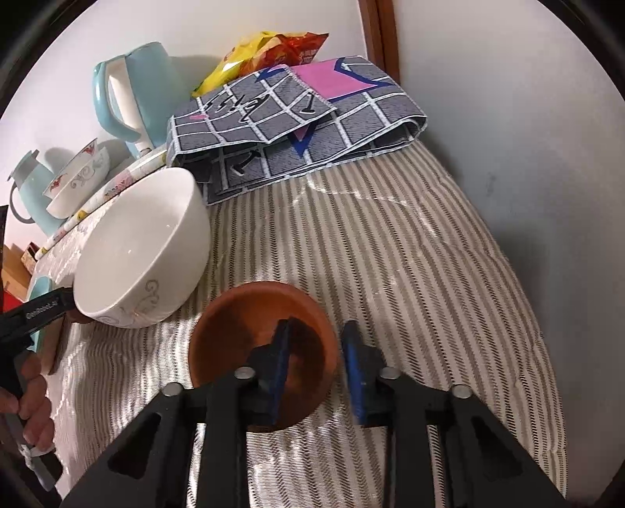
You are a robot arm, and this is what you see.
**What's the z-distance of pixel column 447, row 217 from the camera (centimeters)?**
15.5 cm

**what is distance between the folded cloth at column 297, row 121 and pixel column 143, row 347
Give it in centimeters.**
23.1 cm

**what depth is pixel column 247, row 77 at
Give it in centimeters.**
21.1 cm

